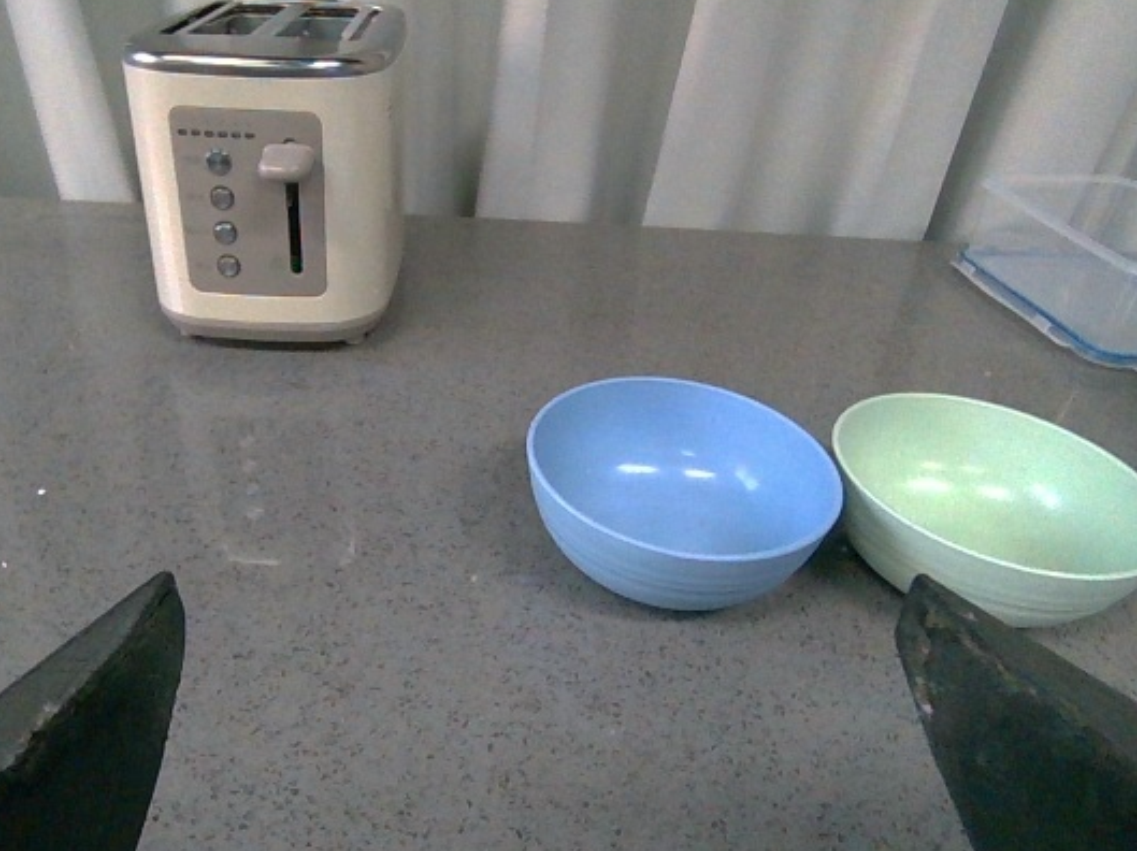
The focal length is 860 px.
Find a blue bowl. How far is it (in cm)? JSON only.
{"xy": [684, 488], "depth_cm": 41.4}
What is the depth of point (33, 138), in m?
0.766
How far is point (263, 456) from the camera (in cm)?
45.1
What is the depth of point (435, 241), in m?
0.741
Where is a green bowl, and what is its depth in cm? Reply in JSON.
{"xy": [989, 503], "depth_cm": 41.2}
